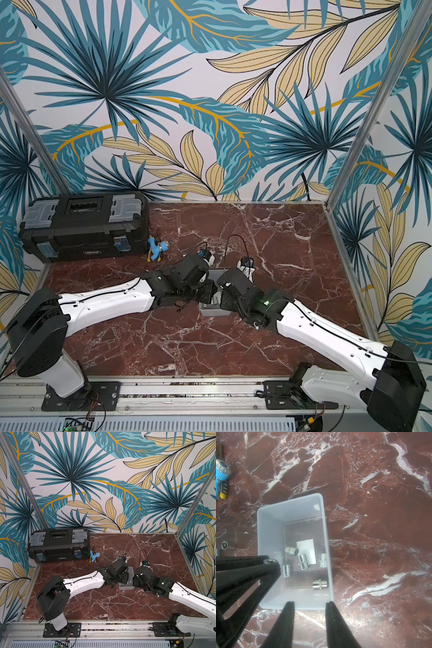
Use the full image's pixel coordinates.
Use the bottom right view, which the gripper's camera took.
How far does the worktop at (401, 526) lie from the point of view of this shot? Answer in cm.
About 21.9 cm
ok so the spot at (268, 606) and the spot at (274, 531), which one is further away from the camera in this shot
The spot at (274, 531)
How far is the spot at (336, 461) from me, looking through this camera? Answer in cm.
About 25.0 cm
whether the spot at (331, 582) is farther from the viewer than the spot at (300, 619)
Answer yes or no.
No
